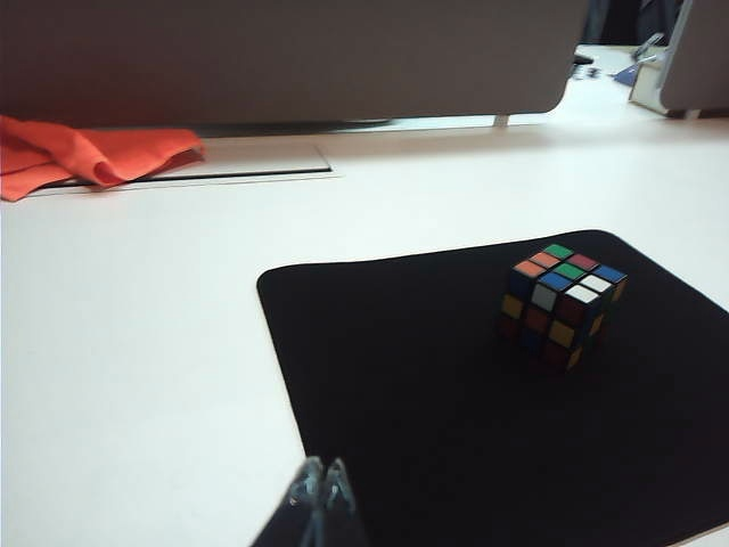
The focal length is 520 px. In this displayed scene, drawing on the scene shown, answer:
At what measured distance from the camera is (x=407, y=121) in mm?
836

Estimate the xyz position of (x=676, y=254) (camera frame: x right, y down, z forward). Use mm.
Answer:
(300, -20, 516)

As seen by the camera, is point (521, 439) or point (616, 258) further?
point (616, 258)

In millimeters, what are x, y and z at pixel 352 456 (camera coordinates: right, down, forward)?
(-12, 101, 287)

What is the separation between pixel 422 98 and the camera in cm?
75.7

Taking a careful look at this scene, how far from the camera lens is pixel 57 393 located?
31.5 centimetres

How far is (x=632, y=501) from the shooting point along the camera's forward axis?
0.275 m

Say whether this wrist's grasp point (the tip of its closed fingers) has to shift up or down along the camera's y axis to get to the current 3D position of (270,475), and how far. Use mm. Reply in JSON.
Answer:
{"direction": "down", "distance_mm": 69}

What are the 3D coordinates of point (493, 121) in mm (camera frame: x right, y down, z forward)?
(198, -255, 860)

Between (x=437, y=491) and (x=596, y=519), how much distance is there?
81 mm

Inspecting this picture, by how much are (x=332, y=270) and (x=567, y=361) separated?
20.3cm

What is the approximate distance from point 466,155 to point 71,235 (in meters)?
0.490

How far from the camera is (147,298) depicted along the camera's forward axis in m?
0.400

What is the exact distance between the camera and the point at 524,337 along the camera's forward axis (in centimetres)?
36.7

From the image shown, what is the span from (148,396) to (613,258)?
1.370 ft

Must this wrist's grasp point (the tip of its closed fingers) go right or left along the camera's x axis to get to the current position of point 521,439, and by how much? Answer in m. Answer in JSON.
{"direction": "right", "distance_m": 0.095}

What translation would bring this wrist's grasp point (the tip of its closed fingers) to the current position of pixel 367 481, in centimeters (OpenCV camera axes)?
(0.6, 7.2, 18.0)

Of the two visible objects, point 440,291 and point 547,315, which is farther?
point 440,291

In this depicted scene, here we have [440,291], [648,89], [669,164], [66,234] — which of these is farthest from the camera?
[648,89]

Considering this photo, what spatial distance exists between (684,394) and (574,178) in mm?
391

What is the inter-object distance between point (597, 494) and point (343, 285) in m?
0.236

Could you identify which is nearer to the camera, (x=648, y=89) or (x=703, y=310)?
(x=703, y=310)

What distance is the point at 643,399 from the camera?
338 mm

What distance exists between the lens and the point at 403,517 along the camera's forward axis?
25.9cm

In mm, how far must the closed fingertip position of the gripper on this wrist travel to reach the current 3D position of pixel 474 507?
199

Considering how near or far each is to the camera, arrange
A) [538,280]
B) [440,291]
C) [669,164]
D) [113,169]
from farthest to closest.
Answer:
[669,164], [113,169], [440,291], [538,280]

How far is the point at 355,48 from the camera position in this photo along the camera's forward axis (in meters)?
0.684
